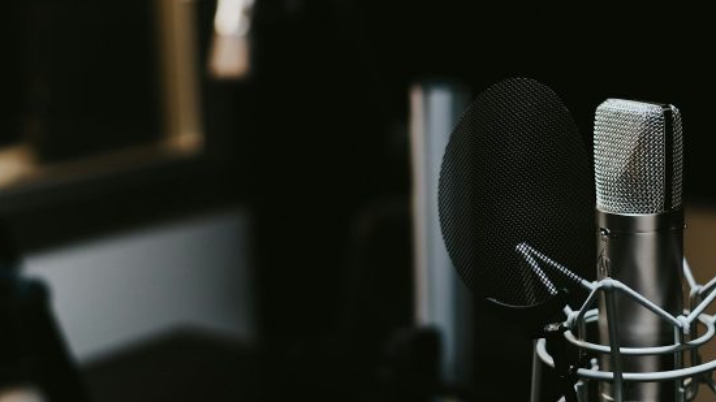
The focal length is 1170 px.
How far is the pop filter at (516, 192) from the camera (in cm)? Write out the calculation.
Edges: (516, 77), (516, 308)
True span ≈ 18.1 cm
Apparent span = 308 − 77 = 231 px
Depth = focal length × true span / apparent span = 1170 × 18.1 / 231 = 91.7 cm
